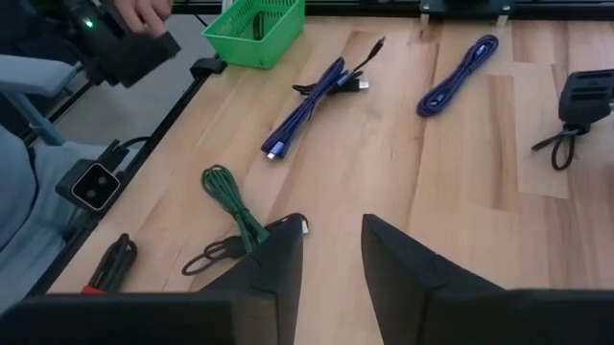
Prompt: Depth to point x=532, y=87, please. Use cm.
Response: Its depth is about 37.2 centimetres.

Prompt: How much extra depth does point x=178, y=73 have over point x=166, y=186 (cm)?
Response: Around 162.6 centimetres, I think.

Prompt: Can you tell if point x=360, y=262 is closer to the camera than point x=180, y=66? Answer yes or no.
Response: Yes.

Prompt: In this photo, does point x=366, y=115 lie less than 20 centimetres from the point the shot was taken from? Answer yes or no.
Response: No.

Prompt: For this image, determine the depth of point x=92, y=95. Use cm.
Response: 202.4 centimetres from the camera.

